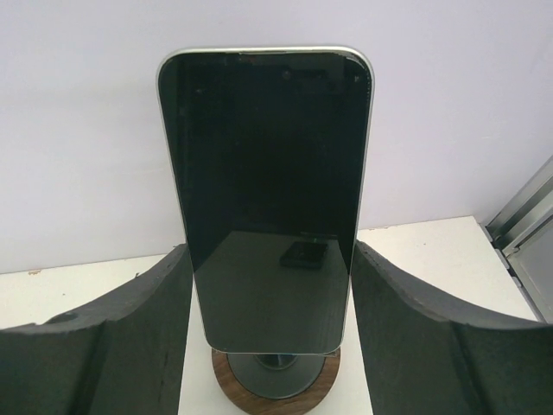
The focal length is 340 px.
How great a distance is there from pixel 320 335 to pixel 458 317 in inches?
4.21

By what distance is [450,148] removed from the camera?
242 millimetres

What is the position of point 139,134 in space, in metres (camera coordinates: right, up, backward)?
(-0.078, 0.044, -0.190)

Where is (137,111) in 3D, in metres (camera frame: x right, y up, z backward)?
(-0.075, 0.053, -0.179)

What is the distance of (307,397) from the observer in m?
0.224

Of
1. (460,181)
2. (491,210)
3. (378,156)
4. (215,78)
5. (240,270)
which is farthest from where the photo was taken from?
(491,210)

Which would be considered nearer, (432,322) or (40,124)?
(432,322)

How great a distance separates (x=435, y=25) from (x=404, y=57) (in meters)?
0.019

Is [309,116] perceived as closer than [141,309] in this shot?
No

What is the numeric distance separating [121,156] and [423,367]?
0.191m

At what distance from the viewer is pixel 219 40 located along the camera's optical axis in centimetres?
15.5

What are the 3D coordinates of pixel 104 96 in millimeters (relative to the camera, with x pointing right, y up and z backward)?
(-87, 58, -169)

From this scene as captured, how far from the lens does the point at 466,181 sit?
278 millimetres

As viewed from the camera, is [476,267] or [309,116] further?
[476,267]

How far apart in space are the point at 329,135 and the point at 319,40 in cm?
7.6

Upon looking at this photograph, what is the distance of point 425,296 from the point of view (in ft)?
0.288

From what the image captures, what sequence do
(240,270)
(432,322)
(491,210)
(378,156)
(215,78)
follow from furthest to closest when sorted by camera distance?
(491,210)
(378,156)
(240,270)
(215,78)
(432,322)

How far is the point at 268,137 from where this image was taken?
11.3cm

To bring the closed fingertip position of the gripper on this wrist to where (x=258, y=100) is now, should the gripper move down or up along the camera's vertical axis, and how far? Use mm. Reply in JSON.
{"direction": "up", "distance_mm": 53}

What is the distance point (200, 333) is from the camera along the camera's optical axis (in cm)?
25.4

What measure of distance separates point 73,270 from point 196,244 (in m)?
0.202

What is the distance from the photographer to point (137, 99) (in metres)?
0.173

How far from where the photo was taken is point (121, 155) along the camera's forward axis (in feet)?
0.658

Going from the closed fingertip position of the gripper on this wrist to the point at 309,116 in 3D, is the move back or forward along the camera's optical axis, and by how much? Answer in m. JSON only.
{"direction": "back", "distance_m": 0.039}

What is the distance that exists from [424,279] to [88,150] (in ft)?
0.882

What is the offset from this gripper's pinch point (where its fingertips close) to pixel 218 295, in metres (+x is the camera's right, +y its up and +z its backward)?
(-0.026, -0.021, -0.007)

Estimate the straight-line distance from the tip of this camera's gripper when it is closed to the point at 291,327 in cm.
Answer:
4.3
